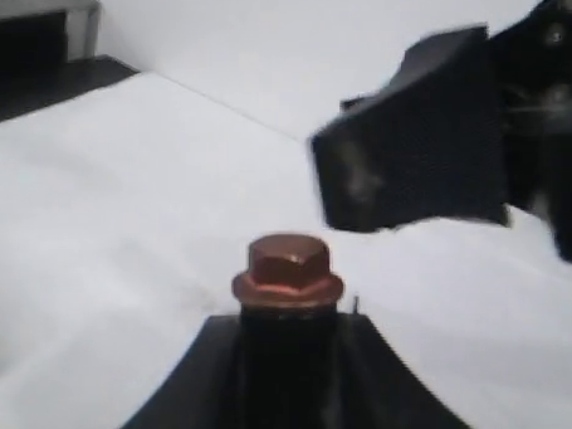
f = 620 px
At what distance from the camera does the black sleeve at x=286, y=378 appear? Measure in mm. About 106 mm.
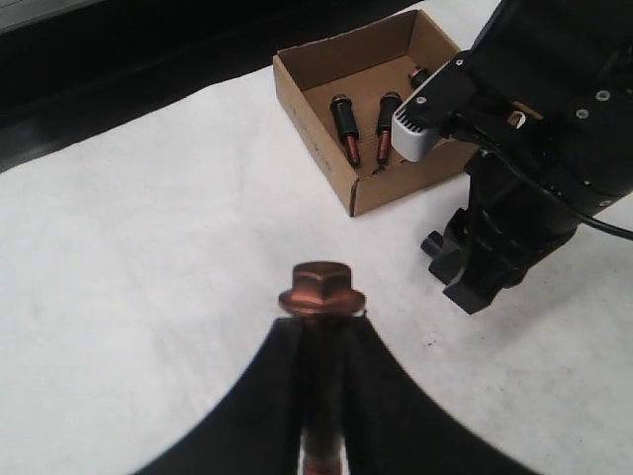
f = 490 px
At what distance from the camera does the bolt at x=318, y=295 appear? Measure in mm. About 110 mm.
